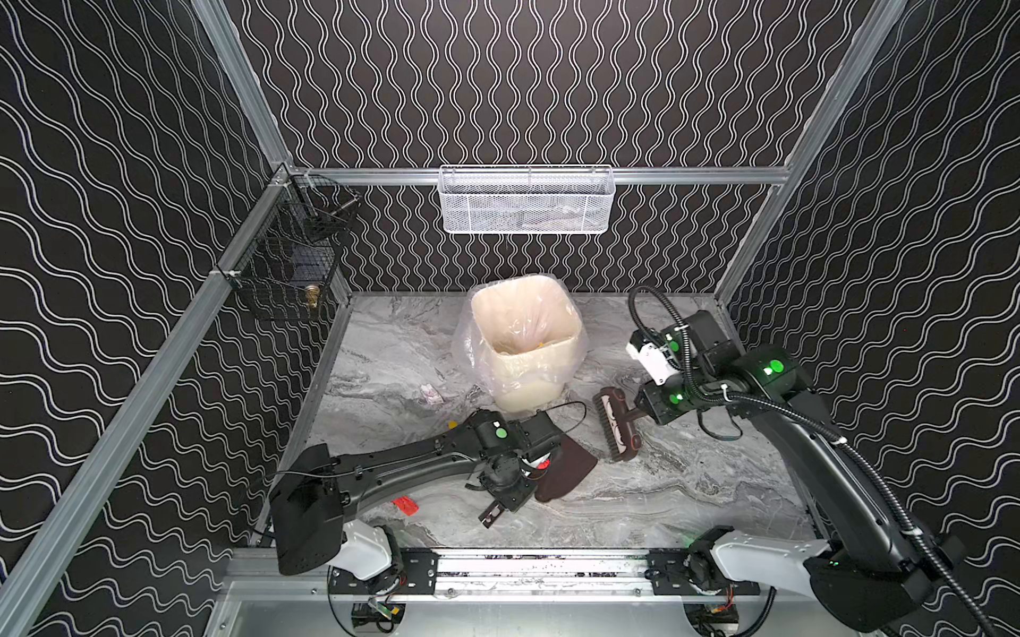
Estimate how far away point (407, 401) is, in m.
1.007
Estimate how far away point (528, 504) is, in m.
0.843
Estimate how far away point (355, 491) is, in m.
0.428
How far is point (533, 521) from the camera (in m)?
0.825
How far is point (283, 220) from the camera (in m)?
0.961
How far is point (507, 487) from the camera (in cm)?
64.7
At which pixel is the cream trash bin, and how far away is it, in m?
(529, 327), 0.950 m
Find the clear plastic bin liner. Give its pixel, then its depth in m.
(523, 338), 0.961 m
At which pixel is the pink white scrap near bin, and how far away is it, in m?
(432, 395), 0.997 m
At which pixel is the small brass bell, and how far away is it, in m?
(313, 291), 0.829 m
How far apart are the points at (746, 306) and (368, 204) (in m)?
1.089
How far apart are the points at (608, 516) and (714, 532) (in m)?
0.208
